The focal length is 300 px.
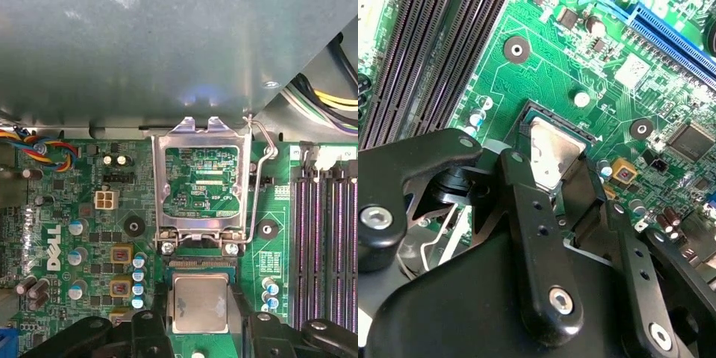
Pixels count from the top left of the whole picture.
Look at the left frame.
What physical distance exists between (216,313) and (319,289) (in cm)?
5.8

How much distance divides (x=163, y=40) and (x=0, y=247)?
157mm

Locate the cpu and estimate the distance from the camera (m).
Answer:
(200, 302), 0.157 m

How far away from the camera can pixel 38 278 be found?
0.167 m

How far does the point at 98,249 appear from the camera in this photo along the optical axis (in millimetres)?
166

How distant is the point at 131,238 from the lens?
0.545 ft

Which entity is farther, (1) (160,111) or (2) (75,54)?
(1) (160,111)

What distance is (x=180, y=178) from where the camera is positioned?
0.166 meters

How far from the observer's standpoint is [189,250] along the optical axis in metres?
0.164

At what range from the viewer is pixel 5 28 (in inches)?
2.58

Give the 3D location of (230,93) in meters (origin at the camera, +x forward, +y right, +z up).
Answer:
(0.110, 0.019, 0.032)

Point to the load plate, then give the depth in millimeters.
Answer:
(200, 182), 165 millimeters

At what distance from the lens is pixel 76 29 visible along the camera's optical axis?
0.216ft

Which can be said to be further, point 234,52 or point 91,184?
point 91,184

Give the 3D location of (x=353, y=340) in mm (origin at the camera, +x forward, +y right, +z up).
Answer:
(99, 60, -55)

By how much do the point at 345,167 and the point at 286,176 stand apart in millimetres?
29

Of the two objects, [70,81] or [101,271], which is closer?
[70,81]

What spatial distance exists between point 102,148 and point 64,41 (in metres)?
0.097

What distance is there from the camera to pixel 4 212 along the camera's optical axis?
16.8 cm
